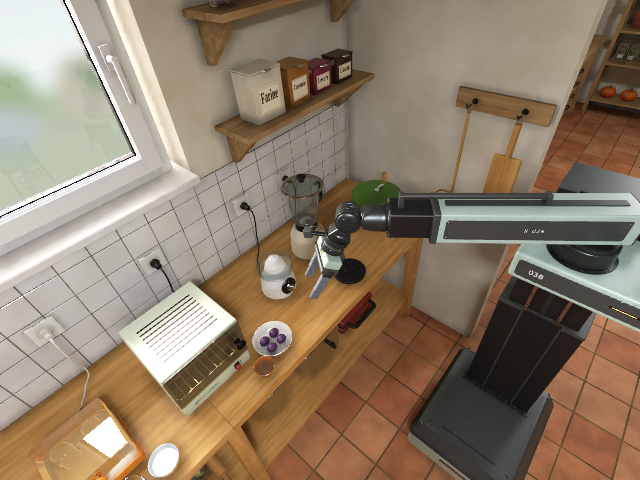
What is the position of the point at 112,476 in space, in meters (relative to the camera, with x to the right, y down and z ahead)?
(-0.595, 0.678, 1.031)

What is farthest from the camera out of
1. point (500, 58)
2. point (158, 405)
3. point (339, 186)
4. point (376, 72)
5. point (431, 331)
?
point (431, 331)

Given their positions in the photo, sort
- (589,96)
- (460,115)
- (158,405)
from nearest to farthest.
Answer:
(158,405) → (460,115) → (589,96)

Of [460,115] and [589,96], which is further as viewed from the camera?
[589,96]

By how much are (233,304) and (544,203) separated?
1177 mm

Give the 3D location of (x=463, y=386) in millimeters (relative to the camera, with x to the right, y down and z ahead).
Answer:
(714, 729, 1790)

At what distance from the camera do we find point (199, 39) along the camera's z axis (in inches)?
45.85

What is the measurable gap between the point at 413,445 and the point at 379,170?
1.462 m

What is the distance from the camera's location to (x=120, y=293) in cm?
132.4

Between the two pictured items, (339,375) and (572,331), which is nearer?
(572,331)

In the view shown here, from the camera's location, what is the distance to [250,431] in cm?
177.0

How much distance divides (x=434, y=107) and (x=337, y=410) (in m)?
1.644

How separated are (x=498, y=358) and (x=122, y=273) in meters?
1.574

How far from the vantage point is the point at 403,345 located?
7.462 feet

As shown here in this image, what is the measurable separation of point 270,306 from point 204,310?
0.351m

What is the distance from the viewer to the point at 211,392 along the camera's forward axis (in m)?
1.231

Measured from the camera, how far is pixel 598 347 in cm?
217.5

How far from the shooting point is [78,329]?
4.123ft

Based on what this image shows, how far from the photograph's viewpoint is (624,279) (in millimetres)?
864

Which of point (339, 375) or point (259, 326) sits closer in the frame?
point (259, 326)

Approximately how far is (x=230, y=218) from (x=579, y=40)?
1400mm

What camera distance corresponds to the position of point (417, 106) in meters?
1.632

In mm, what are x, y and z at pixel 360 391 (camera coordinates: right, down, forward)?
(234, 875, 2078)
